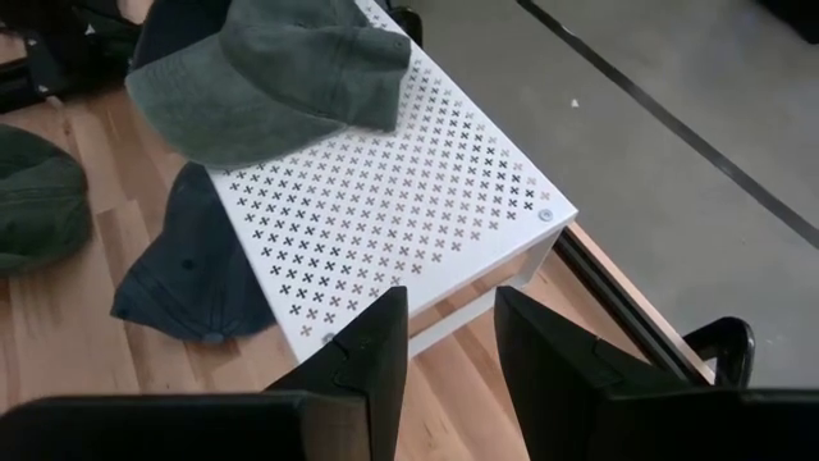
### sideways offset the white perforated stand at (411, 206) vs gripper
Left: 1.5 centimetres

### sideways offset the hat at (291, 77) vs gripper
Left: 10.4 centimetres

### What is the projected distance from the fingertips to the hat at (291, 77) along the approach direction?
23.0 centimetres

### How far to go forward till I'm level with the white perforated stand at (411, 206)?
19.1 centimetres

### I'd like to know the vertical offset, gripper frame, from my fingers' line to the hat at (291, 77).
Up: 5.4 centimetres

